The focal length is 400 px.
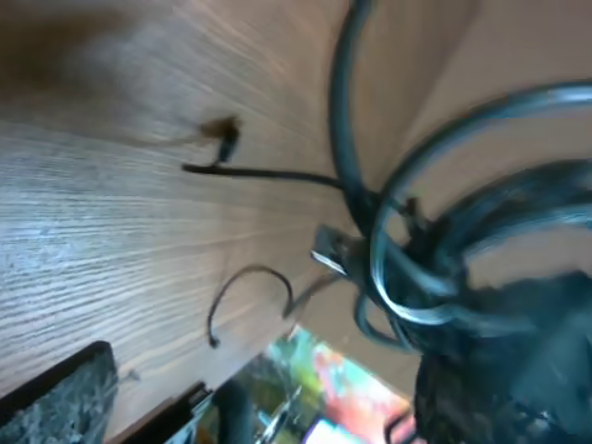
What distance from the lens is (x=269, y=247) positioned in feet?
1.36

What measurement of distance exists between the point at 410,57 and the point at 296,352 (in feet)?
6.75

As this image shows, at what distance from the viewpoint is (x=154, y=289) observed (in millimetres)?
258

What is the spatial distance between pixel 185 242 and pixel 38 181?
4.88 inches

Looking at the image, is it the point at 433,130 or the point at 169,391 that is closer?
the point at 169,391

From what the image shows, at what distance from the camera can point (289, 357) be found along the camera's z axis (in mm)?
2326

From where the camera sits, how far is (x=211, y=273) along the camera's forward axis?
32.3cm

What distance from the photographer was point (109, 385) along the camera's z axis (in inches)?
3.50

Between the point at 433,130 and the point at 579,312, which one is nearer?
the point at 579,312

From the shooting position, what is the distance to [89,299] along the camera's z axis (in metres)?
0.20

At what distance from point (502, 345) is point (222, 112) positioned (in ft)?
0.56

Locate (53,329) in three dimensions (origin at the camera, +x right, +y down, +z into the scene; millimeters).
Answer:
(-121, 54, 192)

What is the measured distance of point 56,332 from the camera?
0.19 metres

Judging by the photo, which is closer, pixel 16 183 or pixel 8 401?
pixel 8 401

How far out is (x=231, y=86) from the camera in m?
0.21

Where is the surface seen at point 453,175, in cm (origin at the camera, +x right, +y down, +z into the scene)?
(27.9, -8.2, 72.8)

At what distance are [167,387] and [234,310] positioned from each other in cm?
10.1

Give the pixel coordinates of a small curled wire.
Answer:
(265, 269)
